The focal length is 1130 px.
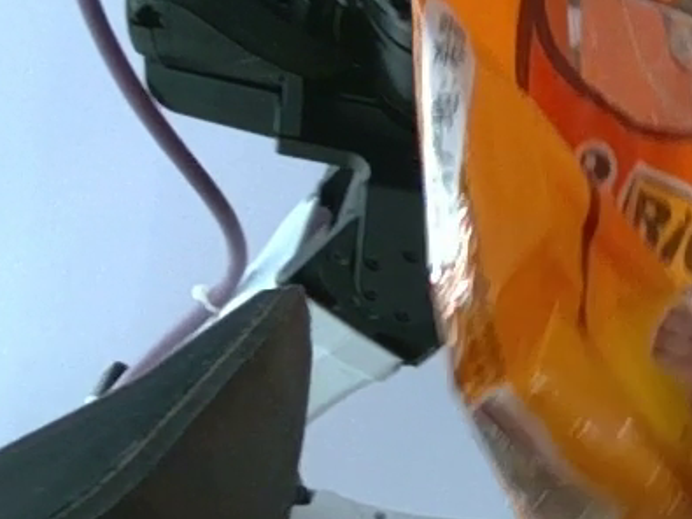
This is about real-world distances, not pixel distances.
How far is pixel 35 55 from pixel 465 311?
2.534ft

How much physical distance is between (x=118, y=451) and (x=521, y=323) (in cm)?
3.8

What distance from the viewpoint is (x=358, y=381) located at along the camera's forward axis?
1.327ft

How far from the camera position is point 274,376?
134 mm

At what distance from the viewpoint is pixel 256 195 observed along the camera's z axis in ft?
2.68

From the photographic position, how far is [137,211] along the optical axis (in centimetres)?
84.3

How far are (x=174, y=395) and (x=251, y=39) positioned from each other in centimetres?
22.6

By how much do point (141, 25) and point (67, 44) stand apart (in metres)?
0.52

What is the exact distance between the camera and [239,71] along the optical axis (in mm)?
336

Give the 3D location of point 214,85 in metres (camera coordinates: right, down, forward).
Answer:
(-0.038, -0.053, 0.346)

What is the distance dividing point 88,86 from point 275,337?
2.383 feet

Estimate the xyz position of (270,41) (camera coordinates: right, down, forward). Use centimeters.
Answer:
(-2.0, -6.2, 32.5)

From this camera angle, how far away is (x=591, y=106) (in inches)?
4.30

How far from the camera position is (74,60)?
0.82 meters

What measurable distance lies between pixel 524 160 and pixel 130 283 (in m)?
0.77

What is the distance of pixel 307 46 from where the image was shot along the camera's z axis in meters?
0.33

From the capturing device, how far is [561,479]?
11.1cm

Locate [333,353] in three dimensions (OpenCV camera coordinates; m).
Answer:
(-0.003, 0.032, 0.395)
